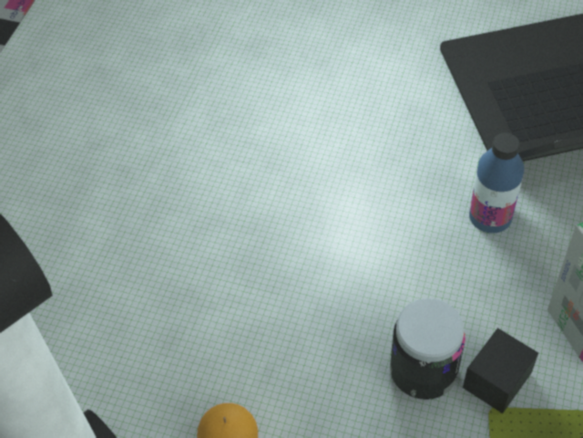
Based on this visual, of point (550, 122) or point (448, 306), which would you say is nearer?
point (448, 306)

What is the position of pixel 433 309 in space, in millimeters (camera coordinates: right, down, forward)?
(152, 97, 1075)

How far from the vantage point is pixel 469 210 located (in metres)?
1.269

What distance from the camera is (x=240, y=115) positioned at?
4.539 ft

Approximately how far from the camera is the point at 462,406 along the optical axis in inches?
44.05

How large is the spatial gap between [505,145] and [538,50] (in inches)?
12.83

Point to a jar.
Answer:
(426,349)

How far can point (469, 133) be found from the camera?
135.0cm

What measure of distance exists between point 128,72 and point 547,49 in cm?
59.5

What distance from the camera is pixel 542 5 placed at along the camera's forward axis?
1490 millimetres

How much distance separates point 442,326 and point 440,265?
0.578 ft

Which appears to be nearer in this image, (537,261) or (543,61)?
(537,261)

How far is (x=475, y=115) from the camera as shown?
1.353 metres

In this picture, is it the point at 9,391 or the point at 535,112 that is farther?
the point at 535,112

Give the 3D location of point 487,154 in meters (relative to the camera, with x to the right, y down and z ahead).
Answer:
(0.230, -0.075, 1.177)

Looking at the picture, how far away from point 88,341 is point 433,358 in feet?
1.345

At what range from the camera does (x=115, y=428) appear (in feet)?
3.667

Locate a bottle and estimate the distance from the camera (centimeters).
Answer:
(496, 185), 117.7 centimeters

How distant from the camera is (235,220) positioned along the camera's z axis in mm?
1279
